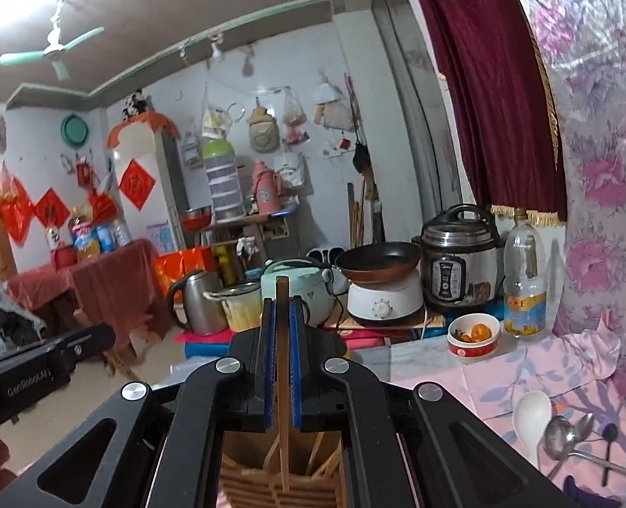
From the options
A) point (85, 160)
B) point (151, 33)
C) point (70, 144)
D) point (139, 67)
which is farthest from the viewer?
point (85, 160)

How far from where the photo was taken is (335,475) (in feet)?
0.76

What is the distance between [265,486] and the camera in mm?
250

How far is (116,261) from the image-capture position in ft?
5.27

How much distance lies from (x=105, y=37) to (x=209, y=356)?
6.890 feet

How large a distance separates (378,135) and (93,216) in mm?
2568

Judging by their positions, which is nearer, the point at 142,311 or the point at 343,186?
the point at 142,311

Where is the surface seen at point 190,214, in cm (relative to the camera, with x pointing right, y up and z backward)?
(-86.9, 27.3, -200.1)

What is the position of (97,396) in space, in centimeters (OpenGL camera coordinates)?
(-122.0, -87.8, -127.9)

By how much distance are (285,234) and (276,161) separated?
0.60 meters

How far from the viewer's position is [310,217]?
2412 millimetres

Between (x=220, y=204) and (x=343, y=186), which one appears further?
(x=343, y=186)

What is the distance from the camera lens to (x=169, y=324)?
212.9 cm

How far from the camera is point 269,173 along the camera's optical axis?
78.85 inches

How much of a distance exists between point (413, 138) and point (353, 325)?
1.65m

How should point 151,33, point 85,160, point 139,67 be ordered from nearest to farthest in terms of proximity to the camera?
1. point 151,33
2. point 139,67
3. point 85,160

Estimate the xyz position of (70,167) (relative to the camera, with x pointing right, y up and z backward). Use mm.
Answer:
(-2300, 790, -2094)

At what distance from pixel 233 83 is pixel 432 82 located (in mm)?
1621

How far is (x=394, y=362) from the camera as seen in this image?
0.64 metres

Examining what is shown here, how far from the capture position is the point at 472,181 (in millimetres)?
862

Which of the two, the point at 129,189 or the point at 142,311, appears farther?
the point at 129,189

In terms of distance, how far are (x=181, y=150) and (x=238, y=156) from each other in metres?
0.55

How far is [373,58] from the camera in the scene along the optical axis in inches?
72.25
